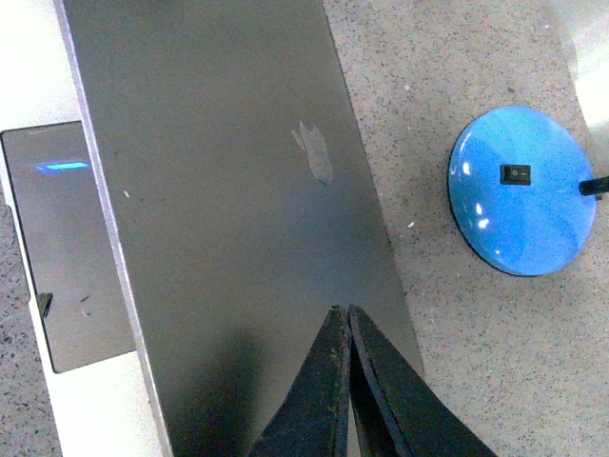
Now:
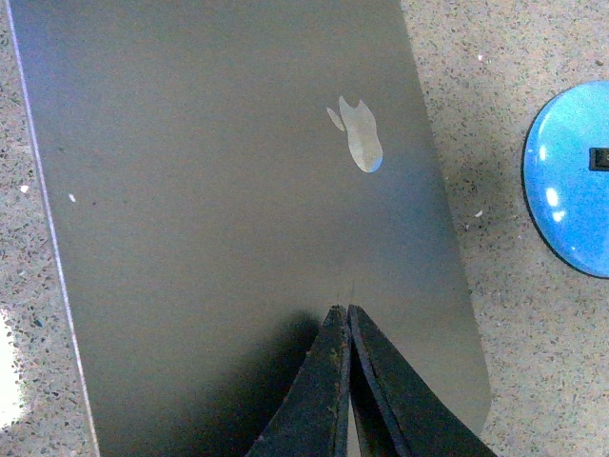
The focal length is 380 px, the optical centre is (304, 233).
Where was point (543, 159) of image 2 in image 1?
[467, 174]
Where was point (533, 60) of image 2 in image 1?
[454, 88]
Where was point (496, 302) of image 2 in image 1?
[429, 302]
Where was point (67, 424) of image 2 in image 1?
[37, 432]
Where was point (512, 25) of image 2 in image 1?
[434, 58]
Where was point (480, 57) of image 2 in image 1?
[407, 87]
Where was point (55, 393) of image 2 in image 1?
[25, 404]
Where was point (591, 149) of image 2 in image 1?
[501, 166]
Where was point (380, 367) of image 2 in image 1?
on the gripper
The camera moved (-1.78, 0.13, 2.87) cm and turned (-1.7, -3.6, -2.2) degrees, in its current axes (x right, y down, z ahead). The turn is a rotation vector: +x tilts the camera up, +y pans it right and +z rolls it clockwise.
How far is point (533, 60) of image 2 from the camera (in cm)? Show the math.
Same point in image 1: (454, 88)
Lens distortion: small
Without the rotation = (454, 88) rotated by (1.7, 3.6, 2.2) degrees = (490, 77)
Shift in x = 490 - 533 = -43 px
Pixels from centre = 490 - 304 = 186 px
Depth = (focal length * move right - pixels from centre * move ahead) / shift = (380 * (-1.78) - 186 * 2.87) / (-43) = (-676.4 - 533.82) / (-43) = -1210.22 / (-43) = 28.1 cm
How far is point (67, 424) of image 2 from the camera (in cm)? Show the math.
Same point in image 1: (37, 432)
Lens distortion: small
Without the rotation = (37, 432) rotated by (1.7, 3.6, 2.2) degrees = (68, 401)
Shift in y = 401 - 424 = -23 px
Pixels from centre = 401 - 233 = 168 px
Depth = (focal length * move down - pixels from centre * move ahead) / shift = (380 * 0.13 - 168 * 2.87) / (-23) = (49.4 - 482.16) / (-23) = -432.76 / (-23) = 18.8 cm
